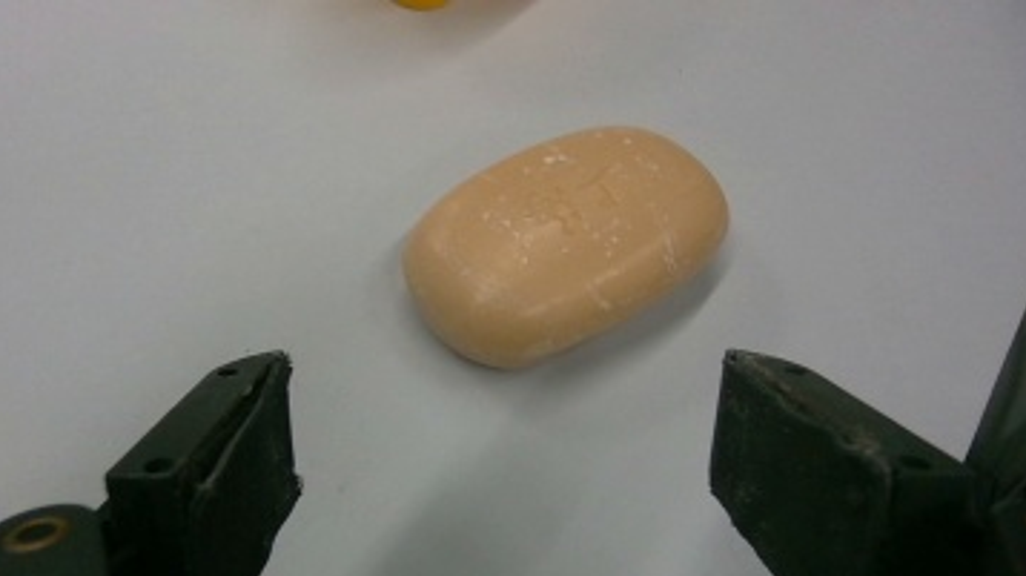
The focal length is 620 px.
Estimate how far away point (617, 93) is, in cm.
22.9
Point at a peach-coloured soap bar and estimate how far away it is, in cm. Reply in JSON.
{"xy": [566, 242], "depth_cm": 14.9}
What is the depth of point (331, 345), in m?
0.163
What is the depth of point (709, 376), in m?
0.164
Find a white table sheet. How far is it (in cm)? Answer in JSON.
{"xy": [64, 187], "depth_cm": 18.8}
